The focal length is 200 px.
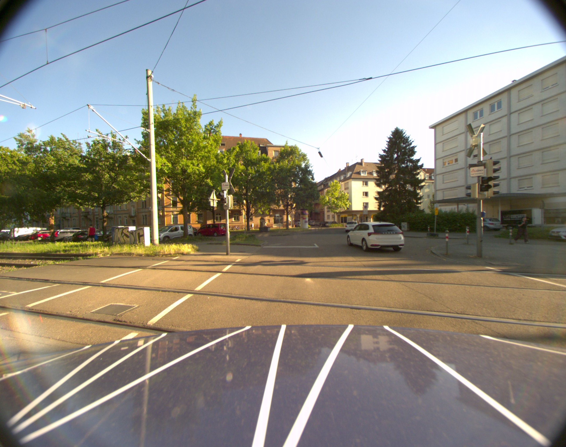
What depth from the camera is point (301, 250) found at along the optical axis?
470 inches

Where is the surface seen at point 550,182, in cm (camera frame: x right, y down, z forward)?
(3178, -520, 2374)

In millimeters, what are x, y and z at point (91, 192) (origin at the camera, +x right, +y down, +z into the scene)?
(-21852, -3745, 22538)

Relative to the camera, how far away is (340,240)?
56.7 feet

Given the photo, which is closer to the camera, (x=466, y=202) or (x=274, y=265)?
(x=274, y=265)

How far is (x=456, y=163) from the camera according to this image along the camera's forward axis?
3411cm

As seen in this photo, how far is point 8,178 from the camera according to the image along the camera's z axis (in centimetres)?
2029

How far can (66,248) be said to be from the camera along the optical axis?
13.1 meters

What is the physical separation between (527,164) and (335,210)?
101ft

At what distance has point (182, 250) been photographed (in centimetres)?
1046

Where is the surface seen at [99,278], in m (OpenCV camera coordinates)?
(-5.92, 1.69, 6.38)

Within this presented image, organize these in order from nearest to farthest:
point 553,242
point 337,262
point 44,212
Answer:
1. point 337,262
2. point 553,242
3. point 44,212

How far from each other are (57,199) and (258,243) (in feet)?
66.0

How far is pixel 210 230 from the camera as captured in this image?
96.0 ft

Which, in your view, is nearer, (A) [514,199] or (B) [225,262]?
(B) [225,262]

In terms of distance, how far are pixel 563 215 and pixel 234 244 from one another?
3691cm

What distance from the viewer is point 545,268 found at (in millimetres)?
6308

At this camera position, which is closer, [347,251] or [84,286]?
[84,286]

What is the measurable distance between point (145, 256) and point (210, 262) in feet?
13.1

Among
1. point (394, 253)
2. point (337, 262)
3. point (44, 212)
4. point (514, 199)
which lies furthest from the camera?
point (514, 199)

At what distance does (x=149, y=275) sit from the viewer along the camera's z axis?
668 centimetres

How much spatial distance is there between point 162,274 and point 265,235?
804 inches

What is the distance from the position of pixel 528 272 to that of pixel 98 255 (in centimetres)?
1793
